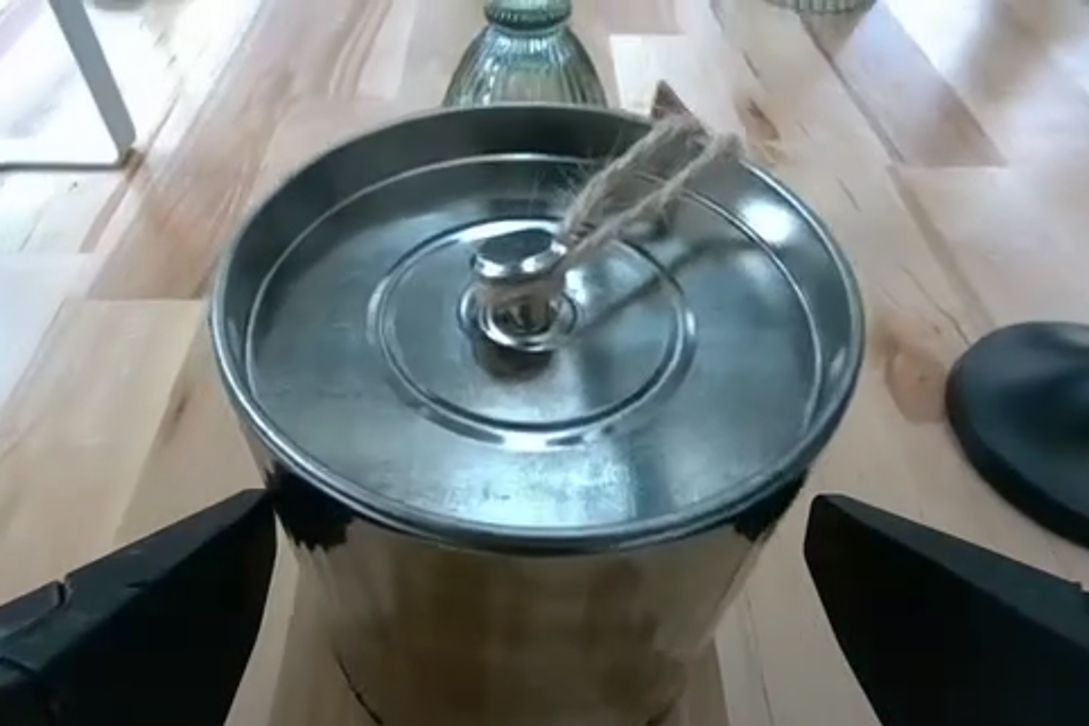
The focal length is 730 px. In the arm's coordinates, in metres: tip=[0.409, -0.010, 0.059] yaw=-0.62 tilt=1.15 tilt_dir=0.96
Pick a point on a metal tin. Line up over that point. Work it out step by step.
Metal tin: at (532, 494)
Where the gripper would land: (547, 541)
Gap right in the image ≈ -0.004 m
Gap up in the image ≈ -0.015 m, ignoring height (the point only appears above the landing spot because of the viewpoint)
Image right, in the arm's axes = (cos(yaw), sin(yaw)) = (cos(-0.62), sin(-0.62)) = (0.814, -0.581)
Image up, in the arm's axes = (-sin(yaw), cos(yaw)) = (0.581, 0.814)
Move = gap right · image right + gap up · image up = -0.004 · (0.814, -0.581) + (-0.015) · (0.581, 0.814) = (-0.012, -0.010) m
Goal = tip + move = (0.409, -0.010) + (-0.012, -0.010) = (0.397, -0.020) m
Distance to move = √((-0.012)² + (-0.010)²) = 0.016 m
Already lined up (within 0.02 m)? 0.016 < 0.02, so yes
